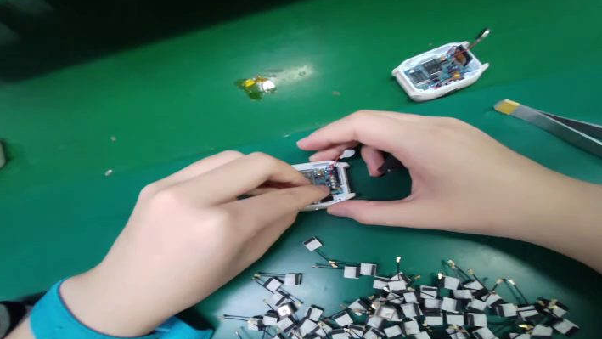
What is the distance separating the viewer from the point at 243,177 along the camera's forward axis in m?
0.11

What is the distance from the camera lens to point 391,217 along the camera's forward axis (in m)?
0.13

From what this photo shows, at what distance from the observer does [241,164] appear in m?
0.12

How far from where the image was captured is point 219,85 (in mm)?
230

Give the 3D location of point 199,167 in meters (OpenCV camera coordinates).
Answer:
(-0.042, 0.000, 0.119)

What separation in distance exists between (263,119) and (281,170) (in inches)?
3.87

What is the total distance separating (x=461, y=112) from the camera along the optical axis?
184 millimetres

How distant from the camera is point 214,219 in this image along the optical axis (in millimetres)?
93

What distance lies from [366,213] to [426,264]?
0.05 m

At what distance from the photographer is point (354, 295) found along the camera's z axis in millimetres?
134

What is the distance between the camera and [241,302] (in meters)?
0.14

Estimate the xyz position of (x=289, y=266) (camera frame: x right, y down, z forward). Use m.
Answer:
(-0.007, 0.078, 0.149)

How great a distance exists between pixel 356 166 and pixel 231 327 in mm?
153

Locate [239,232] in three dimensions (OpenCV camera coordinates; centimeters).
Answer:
(-2.3, 3.1, 9.5)

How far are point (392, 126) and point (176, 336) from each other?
0.18 meters

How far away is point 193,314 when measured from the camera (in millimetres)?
139
